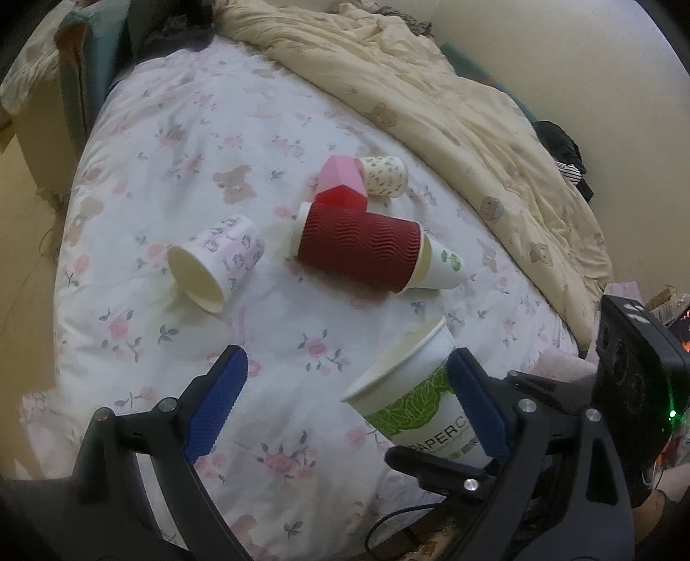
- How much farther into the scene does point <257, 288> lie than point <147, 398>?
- 3.8 inches.
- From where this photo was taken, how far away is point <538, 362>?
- 12.3 inches.
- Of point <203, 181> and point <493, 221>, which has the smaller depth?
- Point <203, 181>.
